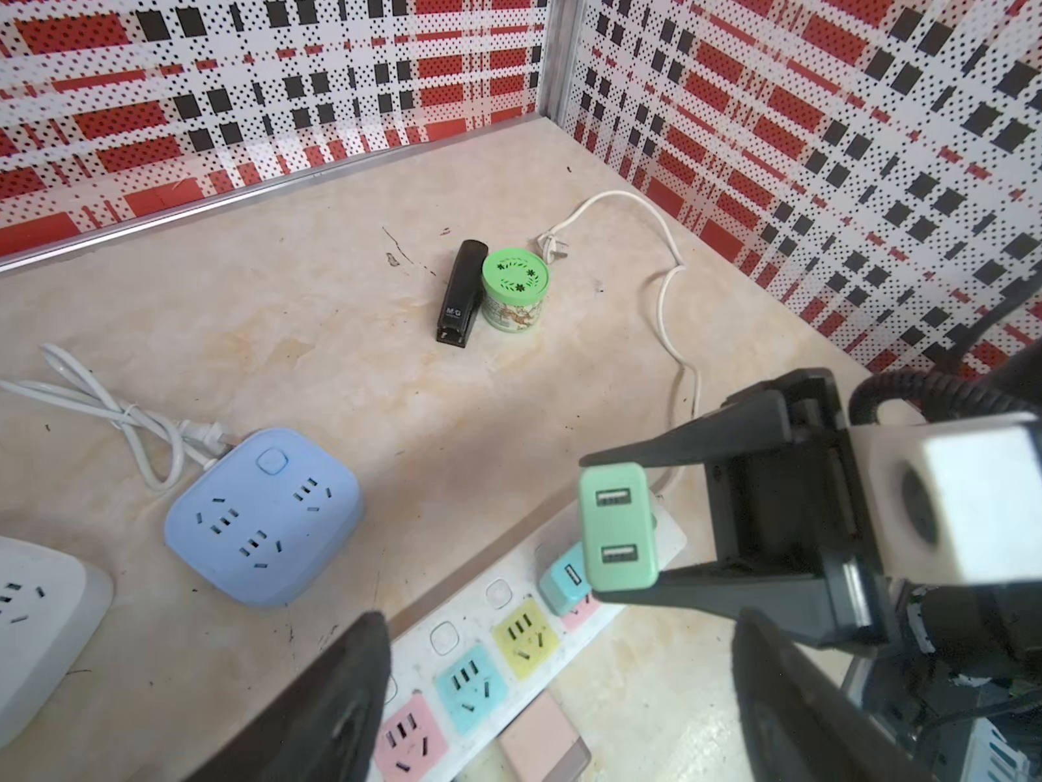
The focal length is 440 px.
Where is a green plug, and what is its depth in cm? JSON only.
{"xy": [613, 495], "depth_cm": 15.7}
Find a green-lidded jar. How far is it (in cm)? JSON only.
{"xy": [514, 270], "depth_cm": 44.4}
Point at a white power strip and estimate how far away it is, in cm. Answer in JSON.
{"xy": [422, 751], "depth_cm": 25.1}
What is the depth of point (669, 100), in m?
0.64
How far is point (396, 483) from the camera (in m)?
0.36
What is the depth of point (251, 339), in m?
0.40
